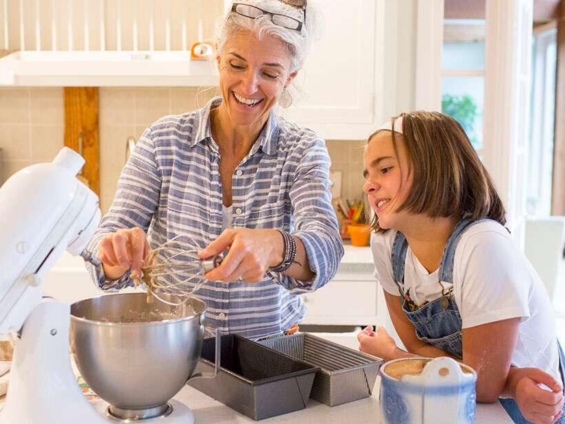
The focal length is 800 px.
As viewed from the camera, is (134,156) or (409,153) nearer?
(409,153)

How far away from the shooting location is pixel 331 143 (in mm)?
3568

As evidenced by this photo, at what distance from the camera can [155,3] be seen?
3.35 metres

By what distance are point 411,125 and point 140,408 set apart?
709mm

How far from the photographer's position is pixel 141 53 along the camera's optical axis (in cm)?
316

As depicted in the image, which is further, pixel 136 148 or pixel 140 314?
pixel 136 148

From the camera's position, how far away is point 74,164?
1139 mm

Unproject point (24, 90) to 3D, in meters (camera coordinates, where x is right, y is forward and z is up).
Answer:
(-1.14, 3.53, 0.53)

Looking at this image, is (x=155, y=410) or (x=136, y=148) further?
(x=136, y=148)

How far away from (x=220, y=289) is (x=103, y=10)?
1.98 meters

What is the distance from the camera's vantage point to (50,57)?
3.18 metres

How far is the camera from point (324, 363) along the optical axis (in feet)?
4.86

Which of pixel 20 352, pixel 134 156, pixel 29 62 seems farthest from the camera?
pixel 29 62

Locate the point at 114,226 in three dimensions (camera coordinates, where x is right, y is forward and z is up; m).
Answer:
(-0.36, 1.69, -0.03)

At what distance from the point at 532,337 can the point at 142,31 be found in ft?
7.94

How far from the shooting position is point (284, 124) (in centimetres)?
181

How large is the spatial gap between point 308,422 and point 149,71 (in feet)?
6.97

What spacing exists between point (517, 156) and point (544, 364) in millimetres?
2328

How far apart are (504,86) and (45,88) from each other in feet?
6.59

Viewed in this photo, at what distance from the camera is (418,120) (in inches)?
59.4

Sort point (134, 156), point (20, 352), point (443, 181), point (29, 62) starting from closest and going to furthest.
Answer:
1. point (20, 352)
2. point (443, 181)
3. point (134, 156)
4. point (29, 62)

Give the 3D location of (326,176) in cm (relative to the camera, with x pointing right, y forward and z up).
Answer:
(9, 171, 8)

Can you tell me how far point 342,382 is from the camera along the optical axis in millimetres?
1366
